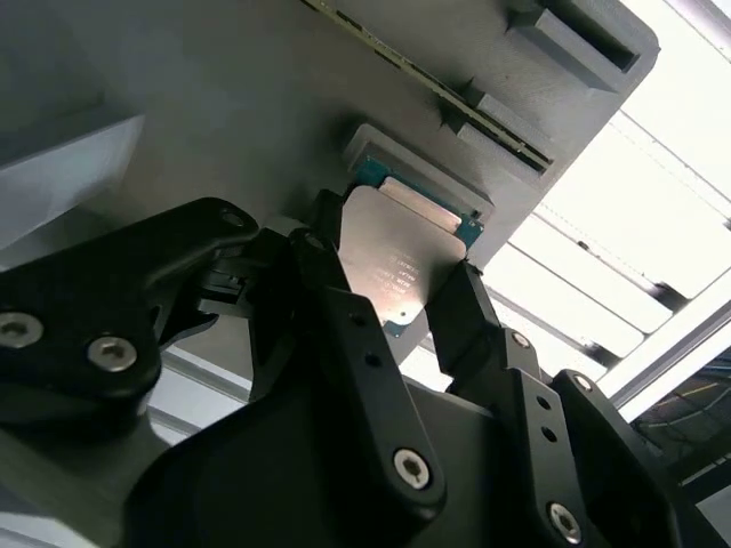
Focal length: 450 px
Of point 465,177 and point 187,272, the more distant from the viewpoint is point 465,177.
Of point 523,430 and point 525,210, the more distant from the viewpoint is point 525,210.
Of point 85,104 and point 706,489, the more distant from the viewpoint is point 706,489.
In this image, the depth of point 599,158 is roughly 6.8 inches.
